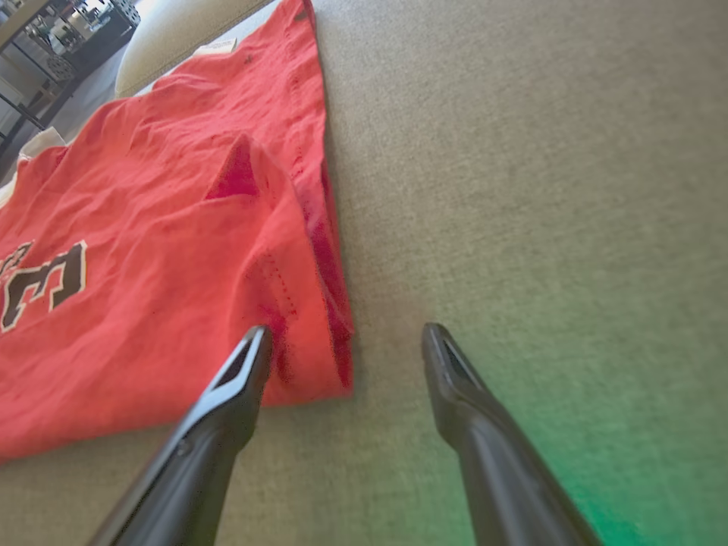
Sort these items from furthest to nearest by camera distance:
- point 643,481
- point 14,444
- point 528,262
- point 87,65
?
point 87,65, point 14,444, point 528,262, point 643,481

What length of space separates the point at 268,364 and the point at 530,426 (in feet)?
0.216

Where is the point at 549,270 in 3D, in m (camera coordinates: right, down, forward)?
(0.048, -0.001, 0.100)

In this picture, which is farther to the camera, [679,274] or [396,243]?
[396,243]

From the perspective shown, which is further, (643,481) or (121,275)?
(121,275)

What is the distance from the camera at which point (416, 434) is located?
0.094 meters

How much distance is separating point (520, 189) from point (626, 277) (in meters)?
0.037

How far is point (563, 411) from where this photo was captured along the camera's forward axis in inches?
3.38

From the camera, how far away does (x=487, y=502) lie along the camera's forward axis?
0.062 metres

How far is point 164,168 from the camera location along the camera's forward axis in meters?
0.178

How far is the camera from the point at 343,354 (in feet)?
0.353

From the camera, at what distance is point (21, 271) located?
0.674 feet

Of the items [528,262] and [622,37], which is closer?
[528,262]

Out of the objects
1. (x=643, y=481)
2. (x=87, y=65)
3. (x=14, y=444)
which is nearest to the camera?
(x=643, y=481)

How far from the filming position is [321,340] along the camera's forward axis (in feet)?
0.321

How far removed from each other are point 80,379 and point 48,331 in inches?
2.16

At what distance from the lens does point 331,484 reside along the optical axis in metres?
0.096

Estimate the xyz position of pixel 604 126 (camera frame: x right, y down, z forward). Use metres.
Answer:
(0.069, -0.042, 0.113)

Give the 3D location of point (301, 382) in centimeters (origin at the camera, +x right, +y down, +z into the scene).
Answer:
(-1.7, 3.0, 10.0)

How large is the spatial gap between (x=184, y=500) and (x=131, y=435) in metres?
0.093

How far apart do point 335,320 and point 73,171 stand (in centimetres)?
25.2

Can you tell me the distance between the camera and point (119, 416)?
0.369ft

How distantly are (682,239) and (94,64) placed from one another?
314.4cm
